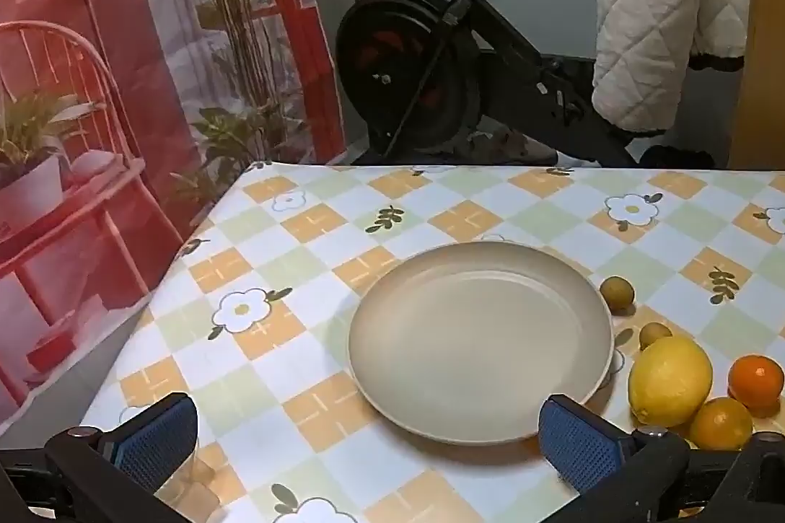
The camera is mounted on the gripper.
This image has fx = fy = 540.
To place the large lemon seen at (668, 384) at the beige plate seen at (459, 343), the robot would have to move it horizontally to the left in the image.
Taking the beige plate seen at (459, 343) as reference, the orange seen at (757, 381) appears on the right side in the photo.
